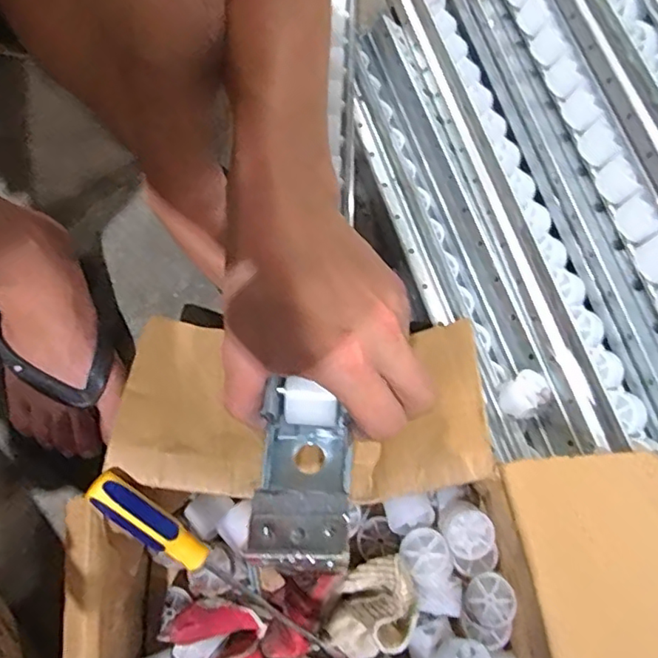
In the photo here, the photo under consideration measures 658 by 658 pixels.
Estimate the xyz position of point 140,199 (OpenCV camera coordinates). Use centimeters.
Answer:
(-18.7, -12.9, 56.3)

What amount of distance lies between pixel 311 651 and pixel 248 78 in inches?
15.06

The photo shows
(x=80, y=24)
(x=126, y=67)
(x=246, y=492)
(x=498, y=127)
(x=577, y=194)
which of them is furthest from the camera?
(x=498, y=127)

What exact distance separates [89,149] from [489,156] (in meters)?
0.41

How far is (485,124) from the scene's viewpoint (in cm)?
52.1

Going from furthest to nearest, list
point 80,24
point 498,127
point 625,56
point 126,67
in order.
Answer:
point 498,127 > point 625,56 > point 126,67 > point 80,24

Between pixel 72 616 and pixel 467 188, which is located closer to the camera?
pixel 72 616

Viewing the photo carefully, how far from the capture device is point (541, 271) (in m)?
0.46

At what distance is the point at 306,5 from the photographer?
0.932 feet

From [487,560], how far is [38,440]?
1.203 ft

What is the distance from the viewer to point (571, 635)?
1.033ft

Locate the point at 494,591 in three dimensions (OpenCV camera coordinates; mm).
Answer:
(116, 183, 395)

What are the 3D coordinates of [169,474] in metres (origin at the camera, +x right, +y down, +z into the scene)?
(-0.104, 0.095, 0.374)

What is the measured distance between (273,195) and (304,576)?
287 millimetres

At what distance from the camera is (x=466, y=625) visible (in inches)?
16.06

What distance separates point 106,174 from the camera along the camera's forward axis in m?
0.58

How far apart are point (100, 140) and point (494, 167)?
0.41 metres

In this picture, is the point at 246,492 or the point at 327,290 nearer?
the point at 327,290

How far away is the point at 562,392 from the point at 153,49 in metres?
0.36

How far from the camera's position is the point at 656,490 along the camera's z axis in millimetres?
372

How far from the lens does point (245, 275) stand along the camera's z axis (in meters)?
0.26

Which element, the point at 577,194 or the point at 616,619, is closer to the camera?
the point at 616,619

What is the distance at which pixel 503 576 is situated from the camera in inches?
15.79
